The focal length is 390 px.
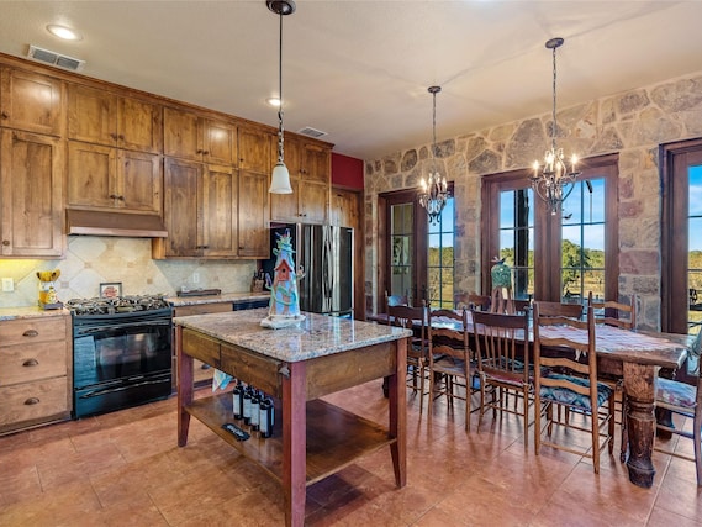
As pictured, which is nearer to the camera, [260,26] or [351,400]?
[260,26]

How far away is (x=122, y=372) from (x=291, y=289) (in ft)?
6.78

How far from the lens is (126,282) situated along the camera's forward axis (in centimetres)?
397

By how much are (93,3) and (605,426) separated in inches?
176

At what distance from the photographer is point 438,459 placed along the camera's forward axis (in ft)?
8.15

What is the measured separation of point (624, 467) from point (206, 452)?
2654 millimetres

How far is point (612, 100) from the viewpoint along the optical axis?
11.9 feet

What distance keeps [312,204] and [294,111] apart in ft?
4.21

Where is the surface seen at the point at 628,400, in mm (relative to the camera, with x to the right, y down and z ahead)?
(1626, 802, 2238)

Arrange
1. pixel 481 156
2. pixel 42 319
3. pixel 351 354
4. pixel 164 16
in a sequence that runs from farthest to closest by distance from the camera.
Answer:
pixel 481 156 > pixel 42 319 > pixel 164 16 > pixel 351 354

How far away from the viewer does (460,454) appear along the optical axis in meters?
2.54

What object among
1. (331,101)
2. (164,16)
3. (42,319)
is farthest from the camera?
(331,101)

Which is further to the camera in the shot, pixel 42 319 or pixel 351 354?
pixel 42 319

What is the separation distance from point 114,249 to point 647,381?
4.40 m

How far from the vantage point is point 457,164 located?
4887 mm

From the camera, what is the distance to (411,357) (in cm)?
330

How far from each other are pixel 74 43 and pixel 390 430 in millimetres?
3418

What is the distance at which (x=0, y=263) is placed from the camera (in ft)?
11.0

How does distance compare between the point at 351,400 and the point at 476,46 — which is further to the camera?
the point at 351,400

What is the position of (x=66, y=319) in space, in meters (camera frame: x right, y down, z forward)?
(-2.23, 0.43, 3.16)

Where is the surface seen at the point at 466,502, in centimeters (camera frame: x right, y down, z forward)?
(61, 126, 205)

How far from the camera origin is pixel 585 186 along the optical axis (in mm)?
3952

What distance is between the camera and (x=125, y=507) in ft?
6.86
